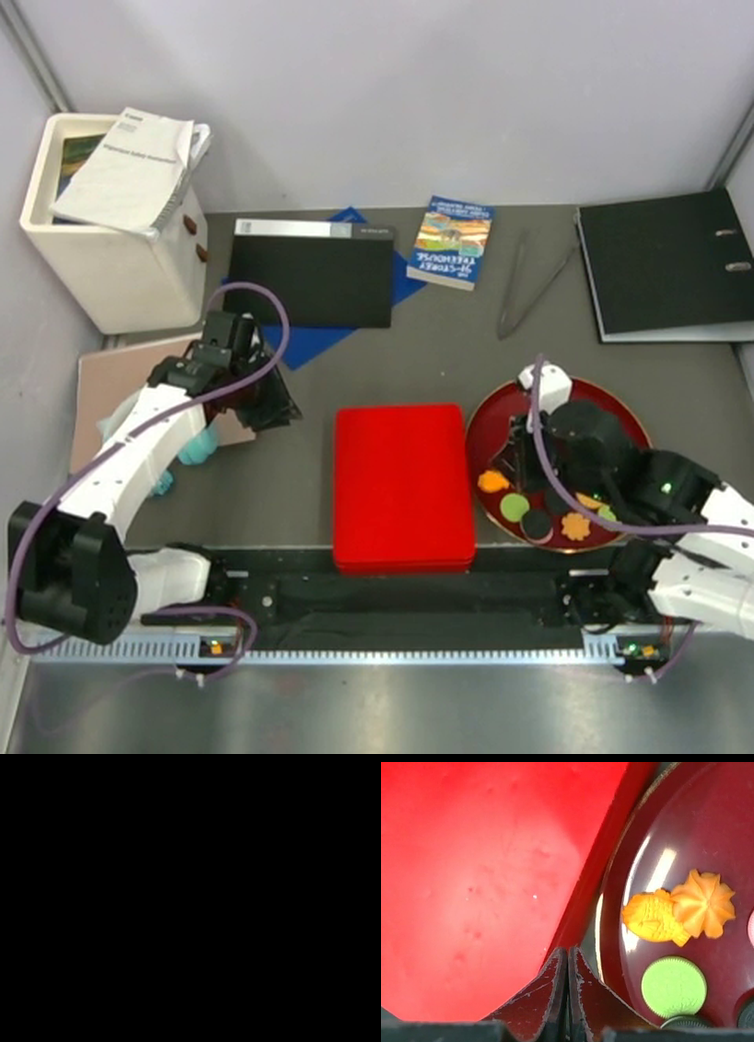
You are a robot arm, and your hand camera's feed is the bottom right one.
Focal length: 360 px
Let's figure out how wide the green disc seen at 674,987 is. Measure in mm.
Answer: Roughly 45 millimetres
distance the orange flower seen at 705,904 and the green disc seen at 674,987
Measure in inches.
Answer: Roughly 2.5 inches
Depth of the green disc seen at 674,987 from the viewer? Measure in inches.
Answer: Roughly 10.0 inches
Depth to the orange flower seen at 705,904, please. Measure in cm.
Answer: Roughly 23.0 centimetres
